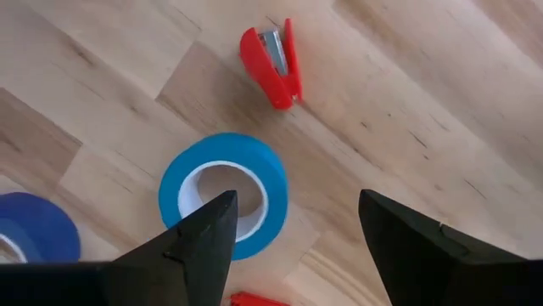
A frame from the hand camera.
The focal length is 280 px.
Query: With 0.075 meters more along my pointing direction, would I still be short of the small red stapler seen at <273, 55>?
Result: nope
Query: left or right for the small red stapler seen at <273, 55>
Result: left
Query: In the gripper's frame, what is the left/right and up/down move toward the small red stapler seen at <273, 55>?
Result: left: 0.012 meters / up: 0.053 meters
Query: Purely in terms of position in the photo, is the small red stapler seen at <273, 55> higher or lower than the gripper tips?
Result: higher
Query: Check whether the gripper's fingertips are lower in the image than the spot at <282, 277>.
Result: nope
